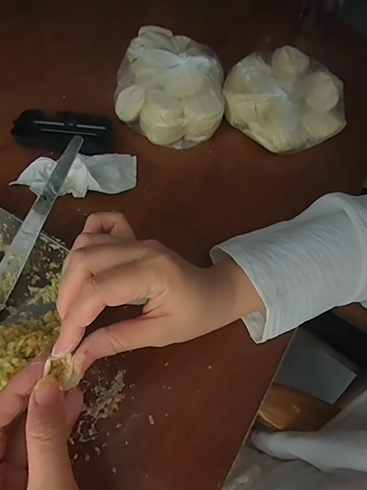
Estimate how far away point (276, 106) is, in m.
0.413
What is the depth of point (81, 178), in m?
0.354
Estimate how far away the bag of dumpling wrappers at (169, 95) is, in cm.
45.1
